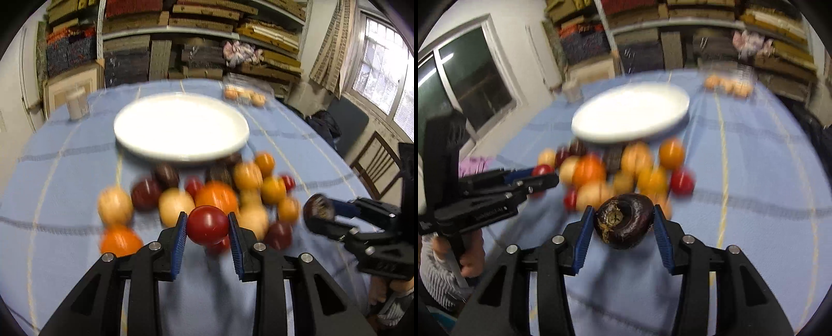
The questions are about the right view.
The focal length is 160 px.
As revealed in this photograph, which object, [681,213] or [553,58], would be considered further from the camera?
[553,58]

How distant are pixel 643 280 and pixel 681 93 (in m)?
0.356

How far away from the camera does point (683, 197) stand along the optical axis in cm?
18.5

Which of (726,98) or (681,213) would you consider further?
(726,98)

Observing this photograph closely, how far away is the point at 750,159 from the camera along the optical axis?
188 millimetres

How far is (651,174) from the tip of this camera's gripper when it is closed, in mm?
66

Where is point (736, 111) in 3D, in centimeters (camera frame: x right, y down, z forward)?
(26.1, -13.7, 27.8)

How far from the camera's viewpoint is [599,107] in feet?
1.301

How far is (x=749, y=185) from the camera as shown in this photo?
16.2 centimetres

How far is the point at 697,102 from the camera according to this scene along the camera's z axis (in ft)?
1.100

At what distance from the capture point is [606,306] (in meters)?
0.117

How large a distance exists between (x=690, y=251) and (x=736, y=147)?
224 millimetres

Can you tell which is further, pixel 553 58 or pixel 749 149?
pixel 553 58

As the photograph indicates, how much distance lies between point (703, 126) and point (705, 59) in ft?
3.760

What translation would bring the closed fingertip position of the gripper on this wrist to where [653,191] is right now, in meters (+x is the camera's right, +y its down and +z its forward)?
(0.034, -0.013, 0.046)

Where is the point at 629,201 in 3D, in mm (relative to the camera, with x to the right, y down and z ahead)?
(5, 23, 112)

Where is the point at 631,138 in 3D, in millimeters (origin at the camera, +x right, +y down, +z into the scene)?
(13, -48, 234)

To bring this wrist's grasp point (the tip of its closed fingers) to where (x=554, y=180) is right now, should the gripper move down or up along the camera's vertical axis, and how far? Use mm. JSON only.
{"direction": "up", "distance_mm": 25}

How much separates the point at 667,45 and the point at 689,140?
126.1 cm

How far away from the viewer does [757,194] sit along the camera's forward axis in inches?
5.89

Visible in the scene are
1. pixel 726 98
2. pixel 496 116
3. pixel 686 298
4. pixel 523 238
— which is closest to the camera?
pixel 686 298

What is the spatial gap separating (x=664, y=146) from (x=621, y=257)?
0.150 m

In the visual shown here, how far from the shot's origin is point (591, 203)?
0.562 ft

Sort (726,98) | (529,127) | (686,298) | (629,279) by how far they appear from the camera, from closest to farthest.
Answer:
(686,298) → (629,279) → (726,98) → (529,127)

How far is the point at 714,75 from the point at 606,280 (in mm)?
535

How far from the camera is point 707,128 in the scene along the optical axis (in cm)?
25.9

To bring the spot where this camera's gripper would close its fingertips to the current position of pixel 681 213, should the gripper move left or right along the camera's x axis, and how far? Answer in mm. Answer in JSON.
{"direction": "right", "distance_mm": 67}
